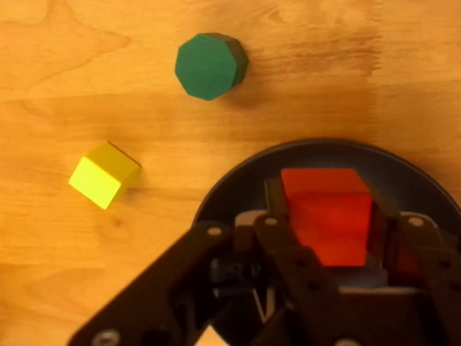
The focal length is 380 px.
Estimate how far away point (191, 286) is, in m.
0.100
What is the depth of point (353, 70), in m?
0.249
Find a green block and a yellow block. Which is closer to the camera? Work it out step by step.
Green block: pixel (212, 60), depth ≈ 22.6 cm
Yellow block: pixel (105, 173), depth ≈ 27.9 cm
Depths: 22.6 < 27.9
Closer to the camera: green block
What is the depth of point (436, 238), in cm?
11.7
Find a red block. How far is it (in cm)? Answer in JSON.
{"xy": [327, 194], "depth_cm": 14.7}
